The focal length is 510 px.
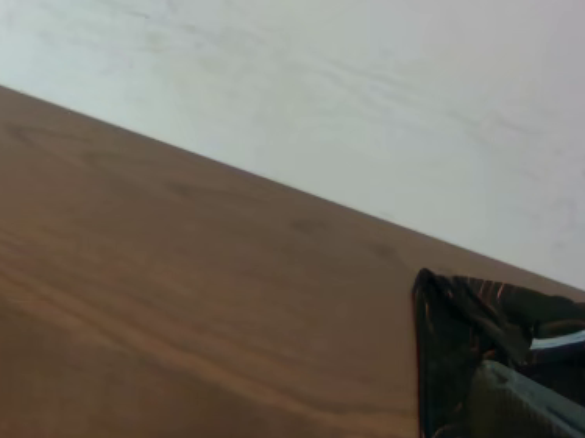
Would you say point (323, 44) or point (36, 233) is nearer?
point (36, 233)

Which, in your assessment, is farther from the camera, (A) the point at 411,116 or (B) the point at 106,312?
(A) the point at 411,116

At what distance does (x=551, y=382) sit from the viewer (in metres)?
0.455

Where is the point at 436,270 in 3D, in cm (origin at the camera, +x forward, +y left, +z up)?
(57.2, -15.1, -5.5)

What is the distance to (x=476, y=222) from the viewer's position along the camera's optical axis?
0.630 m

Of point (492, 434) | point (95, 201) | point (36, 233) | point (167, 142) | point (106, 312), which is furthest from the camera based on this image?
point (167, 142)

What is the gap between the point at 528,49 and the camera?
21.42 inches

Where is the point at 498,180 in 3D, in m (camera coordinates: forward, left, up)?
(0.606, -0.226, 0.044)

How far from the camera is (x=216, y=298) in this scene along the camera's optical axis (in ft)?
1.297

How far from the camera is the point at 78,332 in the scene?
0.312 metres

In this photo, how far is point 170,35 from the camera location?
545mm

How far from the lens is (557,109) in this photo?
571 millimetres

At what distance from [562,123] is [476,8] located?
0.513 feet

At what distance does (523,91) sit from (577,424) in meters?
0.548

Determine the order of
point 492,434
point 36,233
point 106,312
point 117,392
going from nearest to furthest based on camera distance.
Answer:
1. point 492,434
2. point 117,392
3. point 106,312
4. point 36,233

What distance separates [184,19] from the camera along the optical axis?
53.6 centimetres

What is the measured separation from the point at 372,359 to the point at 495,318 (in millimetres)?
162

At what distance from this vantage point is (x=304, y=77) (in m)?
0.555

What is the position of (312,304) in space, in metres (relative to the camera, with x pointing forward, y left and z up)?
(0.435, -0.015, -0.072)

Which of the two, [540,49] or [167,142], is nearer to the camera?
[540,49]

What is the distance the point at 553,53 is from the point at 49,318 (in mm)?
529

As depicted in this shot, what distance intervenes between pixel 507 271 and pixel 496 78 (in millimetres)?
225

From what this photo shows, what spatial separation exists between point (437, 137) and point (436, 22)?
0.397 feet
